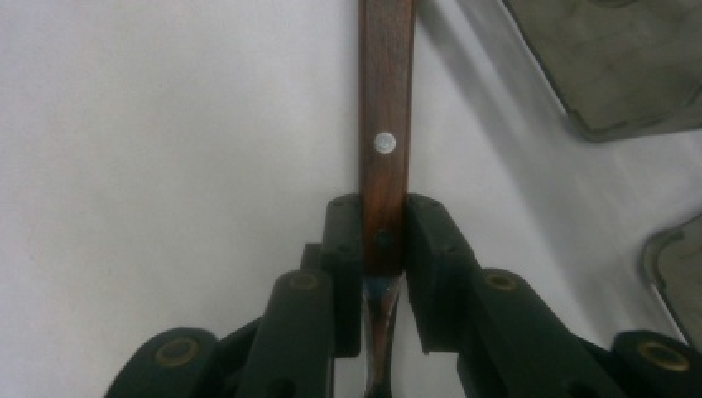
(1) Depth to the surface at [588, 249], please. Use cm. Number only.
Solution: 11.3
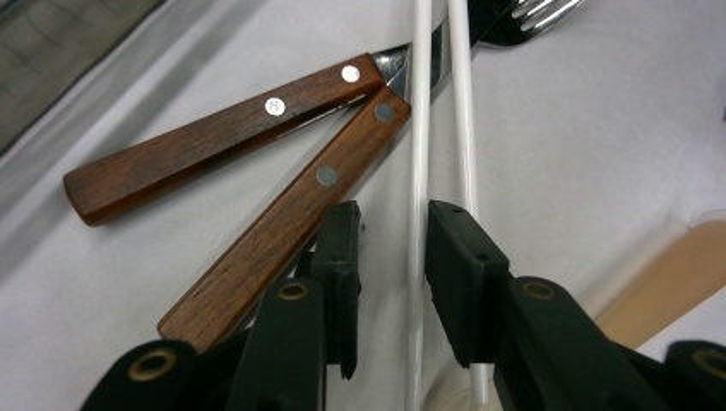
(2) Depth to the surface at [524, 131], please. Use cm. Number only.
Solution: 13.7
